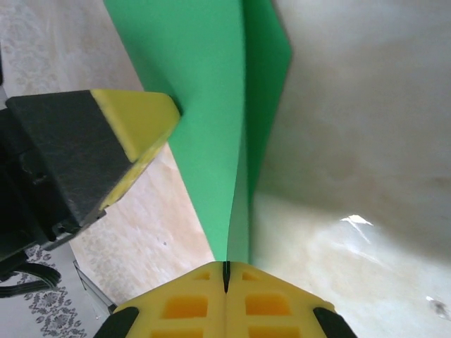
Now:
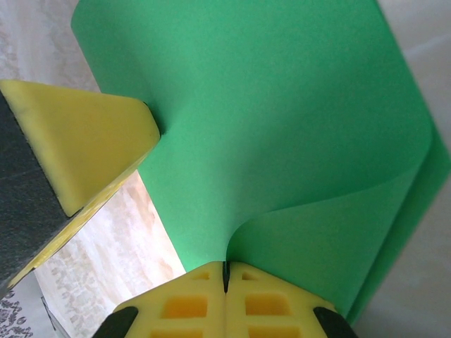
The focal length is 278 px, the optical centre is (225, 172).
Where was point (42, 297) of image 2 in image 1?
[74, 261]
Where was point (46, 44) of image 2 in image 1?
[76, 15]
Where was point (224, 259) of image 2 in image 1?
on the gripper
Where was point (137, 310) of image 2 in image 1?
on the gripper
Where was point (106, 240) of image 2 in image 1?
hidden
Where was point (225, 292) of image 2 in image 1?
on the gripper
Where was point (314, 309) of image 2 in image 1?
on the gripper
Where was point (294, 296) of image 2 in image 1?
on the gripper
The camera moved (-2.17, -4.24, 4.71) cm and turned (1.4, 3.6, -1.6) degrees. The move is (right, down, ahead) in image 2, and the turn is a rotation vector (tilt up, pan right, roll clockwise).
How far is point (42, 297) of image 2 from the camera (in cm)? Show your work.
In image 1: (74, 261)
Lens distortion: small
Without the rotation = (74, 261) rotated by (-1.4, -3.6, 1.6) degrees = (46, 267)
Shift in y = 267 - 297 = -30 px
Pixels from centre = 267 - 172 = 95 px
Depth = (focal length * move down - pixels from centre * move ahead) / shift = (278 * (-4.24) - 95 * 4.71) / (-30) = (-1178.72 - 447.45) / (-30) = -1626.17 / (-30) = 54.2 cm
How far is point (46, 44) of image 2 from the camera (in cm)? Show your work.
In image 1: (76, 15)
Lens distortion: small
Without the rotation = (76, 15) rotated by (-1.4, -3.6, 1.6) degrees = (60, 14)
Shift in y = 14 - 44 = -30 px
Pixels from centre = 14 - 172 = -158 px
Depth = (focal length * move down - pixels from centre * move ahead) / shift = (278 * (-4.24) - (-158) * 4.71) / (-30) = (-1178.72 - (-744.18)) / (-30) = -434.54 / (-30) = 14.5 cm
